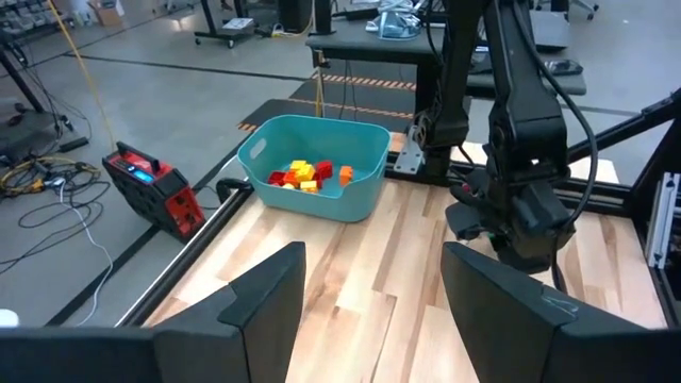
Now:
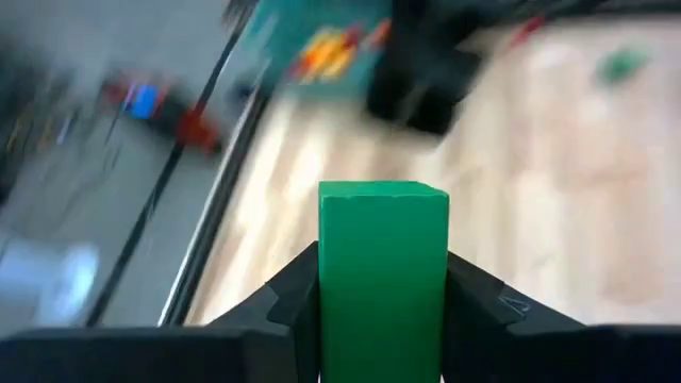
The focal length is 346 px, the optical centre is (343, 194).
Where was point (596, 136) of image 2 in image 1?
hidden
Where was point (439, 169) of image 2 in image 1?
[372, 285]
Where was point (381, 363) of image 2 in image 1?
moved
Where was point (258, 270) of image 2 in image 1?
hidden
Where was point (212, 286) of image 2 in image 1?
hidden
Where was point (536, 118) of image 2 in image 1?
hidden
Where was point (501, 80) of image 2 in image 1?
[439, 225]
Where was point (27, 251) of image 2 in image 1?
out of view
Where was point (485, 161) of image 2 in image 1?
[411, 287]
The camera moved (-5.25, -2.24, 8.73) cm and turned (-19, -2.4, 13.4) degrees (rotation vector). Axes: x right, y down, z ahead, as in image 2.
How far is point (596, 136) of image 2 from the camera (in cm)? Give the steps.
In image 1: hidden, so can't triangulate
Estimated depth ≈ 44.5 cm
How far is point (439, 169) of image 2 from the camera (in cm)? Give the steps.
In image 1: (372, 285)
Lens distortion: small
Without the rotation = (372, 285) rotated by (19, 2.4, -13.4) degrees = (392, 159)
Disparity in x = 392 − 439 = -47 px
Pixels from centre = 392 − 343 = 49 px
Depth = (focal length × move right − pixels from centre × move ahead) ÷ disparity = (346 × (-5.25) − 49 × 8.73) ÷ (-47) = (-1816.5 − 427.77) ÷ (-47) = -2244.27 ÷ (-47) = 47.8 cm
